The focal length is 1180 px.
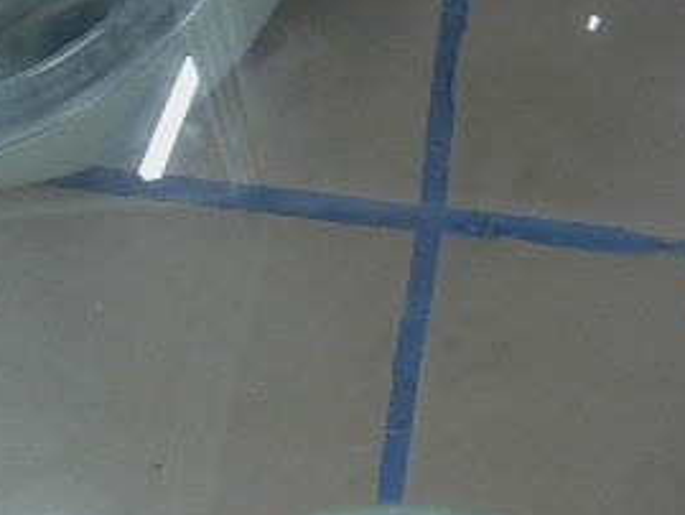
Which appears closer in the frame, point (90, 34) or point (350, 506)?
point (90, 34)

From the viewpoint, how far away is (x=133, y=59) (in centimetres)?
32.1

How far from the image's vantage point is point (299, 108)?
0.45 metres

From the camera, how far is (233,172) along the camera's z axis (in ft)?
1.47

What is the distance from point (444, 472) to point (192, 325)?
0.373 ft

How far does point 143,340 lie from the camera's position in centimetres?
44.8

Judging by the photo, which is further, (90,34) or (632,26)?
(632,26)

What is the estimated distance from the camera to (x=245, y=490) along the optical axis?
454 mm

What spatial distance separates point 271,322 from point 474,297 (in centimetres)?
7.8

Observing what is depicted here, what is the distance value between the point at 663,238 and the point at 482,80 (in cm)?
9.1

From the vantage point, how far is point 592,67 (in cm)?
45.0

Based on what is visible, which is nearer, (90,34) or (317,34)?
(90,34)

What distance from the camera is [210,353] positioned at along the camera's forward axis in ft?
1.48

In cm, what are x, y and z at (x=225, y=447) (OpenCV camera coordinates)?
(-4.5, 7.3, 45.3)

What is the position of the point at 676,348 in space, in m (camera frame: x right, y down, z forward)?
(0.128, 0.035, 0.457)

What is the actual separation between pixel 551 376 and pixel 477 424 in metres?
0.03

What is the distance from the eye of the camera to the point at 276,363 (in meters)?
0.45

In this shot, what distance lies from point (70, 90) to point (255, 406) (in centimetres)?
17.3

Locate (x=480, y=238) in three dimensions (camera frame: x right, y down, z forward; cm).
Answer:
(5.2, -0.7, 45.3)

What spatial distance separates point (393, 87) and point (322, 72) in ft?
0.09

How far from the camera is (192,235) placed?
448 mm
